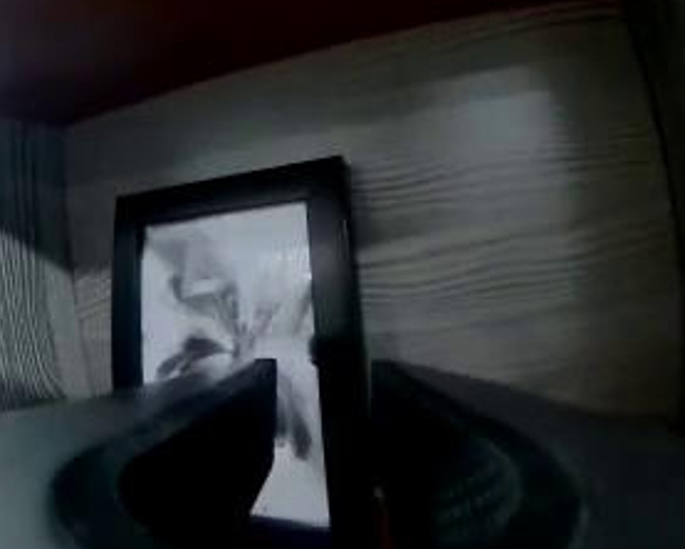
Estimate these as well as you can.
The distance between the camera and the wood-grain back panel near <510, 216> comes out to 0.138 m.
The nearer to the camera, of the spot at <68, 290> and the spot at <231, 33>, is the spot at <231, 33>.
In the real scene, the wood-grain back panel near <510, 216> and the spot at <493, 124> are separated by 0.036 m, point to point.
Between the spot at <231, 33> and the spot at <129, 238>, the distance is 0.102 m.
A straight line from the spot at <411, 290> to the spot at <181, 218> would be 0.101 m long.
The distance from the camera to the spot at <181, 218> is 0.151 m.
